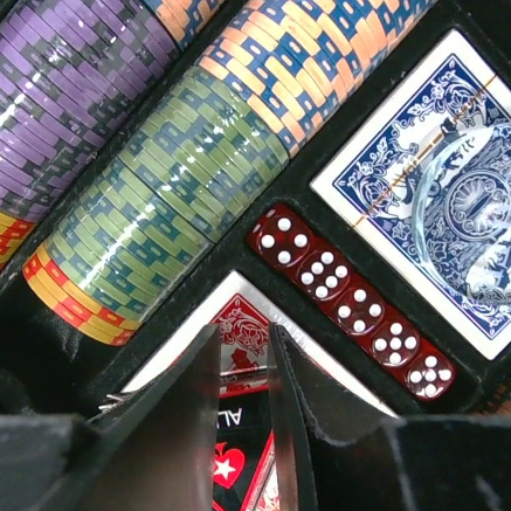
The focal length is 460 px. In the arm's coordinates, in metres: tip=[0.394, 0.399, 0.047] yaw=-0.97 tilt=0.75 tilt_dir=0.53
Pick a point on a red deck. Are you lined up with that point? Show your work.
Red deck: pixel (249, 331)
Spot straight below the gripper: (242, 332)
Gap right in the image ≈ 0.003 m
Gap up in the image ≈ 0.001 m
Image right, in the arm's axes = (cos(yaw), sin(yaw)) = (cos(-0.97), sin(-0.97)) = (0.565, -0.825)
Image up, in the arm's axes = (-sin(yaw), cos(yaw)) = (0.825, 0.565)
Move = gap right × image right + gap up × image up = 0.003 × (0.565, -0.825) + 0.001 × (0.825, 0.565) = (0.003, -0.002) m
New position = tip + move = (0.394, 0.399) + (0.003, -0.002) = (0.397, 0.397) m
Distance to move = √(0.003² + (-0.002)²) = 0.004 m
Lined up (within 0.02 m)? 0.004 < 0.02, so yes
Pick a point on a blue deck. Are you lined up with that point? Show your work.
Blue deck: pixel (468, 228)
Spot straight below the gripper: (242, 332)
Gap right in the image ≈ 0.075 m
Gap up in the image ≈ 0.035 m
Image right, in the arm's axes = (cos(yaw), sin(yaw)) = (cos(-0.97), sin(-0.97)) = (0.565, -0.825)
Image up, in the arm's axes = (-sin(yaw), cos(yaw)) = (0.825, 0.565)
Move = gap right × image right + gap up × image up = 0.075 × (0.565, -0.825) + 0.035 × (0.825, 0.565) = (0.071, -0.042) m
New position = tip + move = (0.394, 0.399) + (0.071, -0.042) = (0.465, 0.357) m
Distance to move = √(0.071² + (-0.042)²) = 0.082 m
Lined up (within 0.02 m)? 0.082 ≥ 0.02, so no
